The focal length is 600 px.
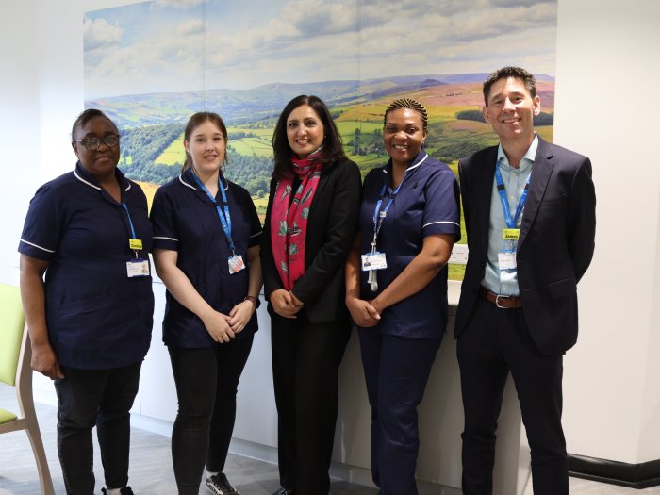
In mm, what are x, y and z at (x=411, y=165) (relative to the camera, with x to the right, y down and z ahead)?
(308, -310, 2254)

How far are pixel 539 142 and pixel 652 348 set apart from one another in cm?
142

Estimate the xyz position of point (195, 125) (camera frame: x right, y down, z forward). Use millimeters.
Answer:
(-538, -487, 2391)

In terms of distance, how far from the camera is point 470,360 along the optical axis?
7.04ft

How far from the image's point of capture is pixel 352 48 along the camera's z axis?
10.4 ft

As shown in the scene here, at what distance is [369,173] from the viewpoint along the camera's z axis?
2420 millimetres

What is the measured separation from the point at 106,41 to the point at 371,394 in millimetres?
2941

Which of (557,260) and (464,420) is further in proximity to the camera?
(464,420)

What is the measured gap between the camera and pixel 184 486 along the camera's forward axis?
92.7 inches

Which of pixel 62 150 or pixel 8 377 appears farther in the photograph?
pixel 62 150

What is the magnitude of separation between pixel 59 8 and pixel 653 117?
12.1ft

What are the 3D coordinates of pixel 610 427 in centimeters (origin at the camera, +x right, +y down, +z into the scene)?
(138, 89, 294)

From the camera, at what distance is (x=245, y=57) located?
349 cm

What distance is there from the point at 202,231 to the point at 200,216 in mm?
63

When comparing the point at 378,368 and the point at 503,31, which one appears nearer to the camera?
the point at 378,368

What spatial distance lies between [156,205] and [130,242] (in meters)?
0.21

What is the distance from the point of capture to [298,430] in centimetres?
241

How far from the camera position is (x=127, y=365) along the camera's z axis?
2.27 meters

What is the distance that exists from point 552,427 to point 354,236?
0.99 meters

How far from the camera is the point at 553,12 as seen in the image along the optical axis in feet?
9.10

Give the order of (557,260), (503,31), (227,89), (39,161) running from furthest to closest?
(39,161), (227,89), (503,31), (557,260)

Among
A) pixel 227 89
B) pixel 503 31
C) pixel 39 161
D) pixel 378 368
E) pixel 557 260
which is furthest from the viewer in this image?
pixel 39 161

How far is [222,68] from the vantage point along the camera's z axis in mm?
3566
